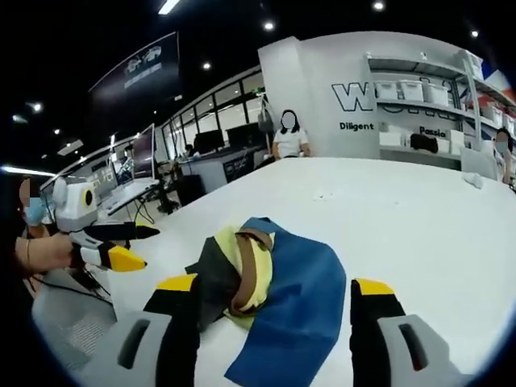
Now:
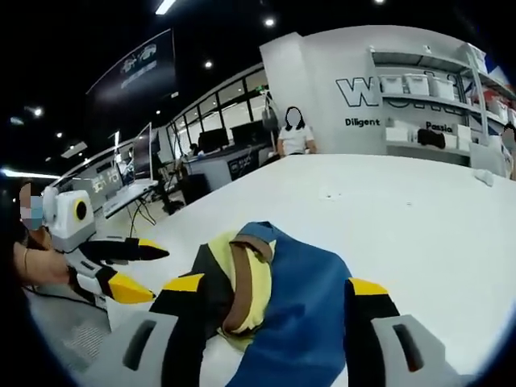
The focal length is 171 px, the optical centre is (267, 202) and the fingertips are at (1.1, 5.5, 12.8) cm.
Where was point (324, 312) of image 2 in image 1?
[319, 292]
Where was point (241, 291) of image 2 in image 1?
[247, 274]
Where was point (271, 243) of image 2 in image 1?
[271, 234]
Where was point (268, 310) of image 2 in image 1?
[271, 290]
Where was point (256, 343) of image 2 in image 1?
[261, 317]
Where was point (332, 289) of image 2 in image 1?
[324, 273]
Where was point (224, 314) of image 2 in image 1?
[232, 294]
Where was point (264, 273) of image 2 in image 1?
[265, 259]
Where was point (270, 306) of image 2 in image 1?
[272, 286]
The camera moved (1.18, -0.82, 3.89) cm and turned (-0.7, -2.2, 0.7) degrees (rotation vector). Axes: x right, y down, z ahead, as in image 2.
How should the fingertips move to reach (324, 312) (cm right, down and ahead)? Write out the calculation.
In image 1: (319, 292)
Lens distortion: too large to triangulate
Depth ≈ 15.3 cm
Right of the camera ≈ 6.3 cm
Down from the camera ≈ 12.1 cm
Offset = (right, down, depth) - fingertips = (6.3, 12.1, 15.3) - (1.1, 5.5, 12.8) = (5.2, 6.6, 2.5) cm
Between the fingers? no
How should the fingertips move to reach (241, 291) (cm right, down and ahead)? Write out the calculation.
In image 1: (247, 274)
Lens distortion: too large to triangulate
Depth ≈ 16.6 cm
Right of the camera ≈ -2.9 cm
Down from the camera ≈ 9.6 cm
Offset = (right, down, depth) - fingertips = (-2.9, 9.6, 16.6) - (1.1, 5.5, 12.8) = (-4.0, 4.1, 3.8) cm
Between the fingers? no
